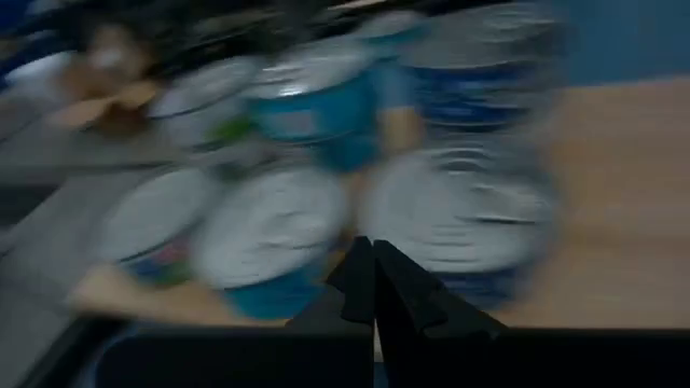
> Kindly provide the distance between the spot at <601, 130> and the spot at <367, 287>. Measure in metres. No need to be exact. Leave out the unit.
0.21
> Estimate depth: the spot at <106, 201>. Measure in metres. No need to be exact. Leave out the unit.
2.13
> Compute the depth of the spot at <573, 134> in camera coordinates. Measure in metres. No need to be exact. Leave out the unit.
0.21
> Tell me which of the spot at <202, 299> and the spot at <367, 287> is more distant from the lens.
spot at <202, 299>
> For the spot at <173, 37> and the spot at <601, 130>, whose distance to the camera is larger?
spot at <173, 37>
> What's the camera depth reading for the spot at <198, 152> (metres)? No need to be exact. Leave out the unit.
0.25
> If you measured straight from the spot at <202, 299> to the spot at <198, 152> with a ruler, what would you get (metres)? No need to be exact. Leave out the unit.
0.11
